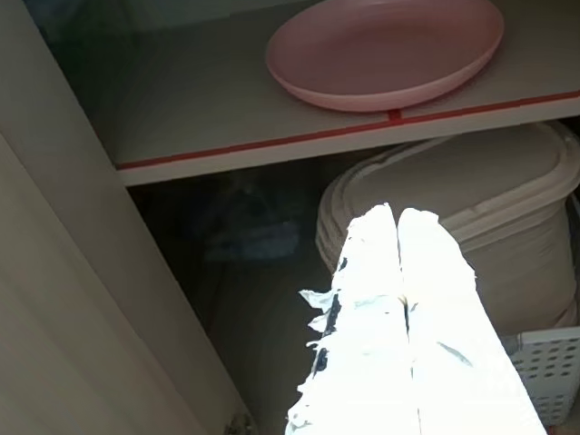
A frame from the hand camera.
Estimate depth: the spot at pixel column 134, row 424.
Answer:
The camera is 17.2 inches from the spot at pixel column 134, row 424.
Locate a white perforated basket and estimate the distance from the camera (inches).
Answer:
column 564, row 359, 21.9 inches
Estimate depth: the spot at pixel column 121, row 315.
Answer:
Around 17.3 inches.
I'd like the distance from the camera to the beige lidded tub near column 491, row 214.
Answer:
Close to 19.2 inches.
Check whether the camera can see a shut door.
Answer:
no
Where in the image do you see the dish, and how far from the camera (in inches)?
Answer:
column 385, row 45, 21.0 inches
